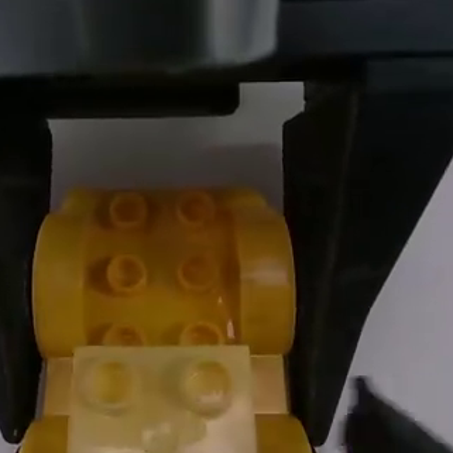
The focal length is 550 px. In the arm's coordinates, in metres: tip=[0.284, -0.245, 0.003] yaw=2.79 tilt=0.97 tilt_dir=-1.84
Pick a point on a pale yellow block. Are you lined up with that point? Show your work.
Pale yellow block: at (165, 443)
Spot straight below the gripper: (158, 422)
Offset right in the picture ~ 0.001 m
Offset up in the picture ~ -0.004 m
Picture right, in the arm's axes = (cos(yaw), sin(yaw)) = (cos(2.79), sin(2.79)) = (-0.939, 0.344)
Picture up, in the arm's axes = (-sin(yaw), cos(yaw)) = (-0.344, -0.939)
Move = offset right * picture right + offset up * picture up = 0.001 * (-0.939, 0.344) + (-0.004) * (-0.344, -0.939) = (0.000, 0.004) m
Target = tip + move = (0.284, -0.245) + (0.000, 0.004) = (0.284, -0.241) m
Length of the move = sqrt(0.000**2 + 0.004**2) = 0.004 m
Lined up (within 0.02 m)? 0.004 < 0.02, so yes
